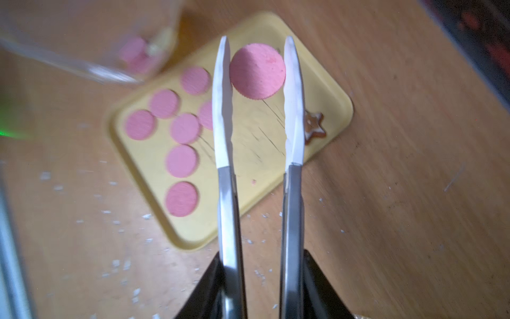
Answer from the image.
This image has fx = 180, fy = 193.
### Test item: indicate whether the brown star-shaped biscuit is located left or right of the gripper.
right

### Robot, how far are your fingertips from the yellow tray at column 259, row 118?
0.200 m

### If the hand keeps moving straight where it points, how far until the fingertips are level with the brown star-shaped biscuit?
0.181 m

